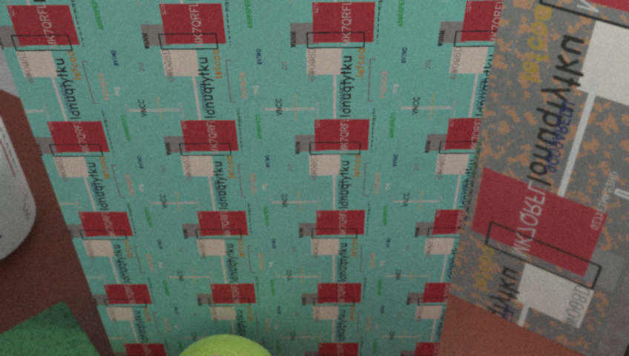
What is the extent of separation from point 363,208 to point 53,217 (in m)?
0.27

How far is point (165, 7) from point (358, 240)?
14.9 centimetres

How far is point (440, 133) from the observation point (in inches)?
12.44

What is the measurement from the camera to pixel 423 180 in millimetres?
336

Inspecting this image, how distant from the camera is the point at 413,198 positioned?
34.4 cm

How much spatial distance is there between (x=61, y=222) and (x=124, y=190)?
0.20m

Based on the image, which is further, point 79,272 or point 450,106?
point 79,272

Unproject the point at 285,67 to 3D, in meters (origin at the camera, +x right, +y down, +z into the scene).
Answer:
(-0.011, -0.043, 0.292)

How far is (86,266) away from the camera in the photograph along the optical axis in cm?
37.9

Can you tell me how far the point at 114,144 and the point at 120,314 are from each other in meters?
0.12

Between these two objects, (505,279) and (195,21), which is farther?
(505,279)

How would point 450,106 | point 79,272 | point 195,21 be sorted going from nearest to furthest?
point 195,21 < point 450,106 < point 79,272

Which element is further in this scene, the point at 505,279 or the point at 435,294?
the point at 505,279

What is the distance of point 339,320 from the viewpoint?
1.352ft

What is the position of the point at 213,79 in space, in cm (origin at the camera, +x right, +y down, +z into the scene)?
(-3.9, -3.8, 29.6)

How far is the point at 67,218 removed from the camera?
354mm

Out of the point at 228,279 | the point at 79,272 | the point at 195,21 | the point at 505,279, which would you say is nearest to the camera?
the point at 195,21

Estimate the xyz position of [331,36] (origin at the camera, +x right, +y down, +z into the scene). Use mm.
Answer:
(6, -52, 282)

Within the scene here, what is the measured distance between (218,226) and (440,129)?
4.51 inches

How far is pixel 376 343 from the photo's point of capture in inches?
16.84

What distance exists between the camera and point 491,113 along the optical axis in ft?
1.85

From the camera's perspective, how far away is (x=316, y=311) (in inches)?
15.97

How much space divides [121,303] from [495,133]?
1.016 feet
